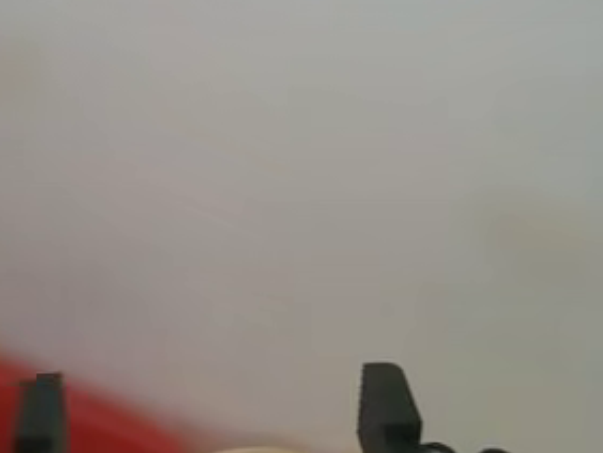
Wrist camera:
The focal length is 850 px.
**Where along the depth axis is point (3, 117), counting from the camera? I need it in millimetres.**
369 mm.

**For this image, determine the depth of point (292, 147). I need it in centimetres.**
31.6 cm.

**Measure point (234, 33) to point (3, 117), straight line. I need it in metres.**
0.132 m.

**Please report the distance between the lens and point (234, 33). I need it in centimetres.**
30.1 cm.

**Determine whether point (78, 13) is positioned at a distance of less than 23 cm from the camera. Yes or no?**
No.

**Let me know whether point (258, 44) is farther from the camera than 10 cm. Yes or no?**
Yes.

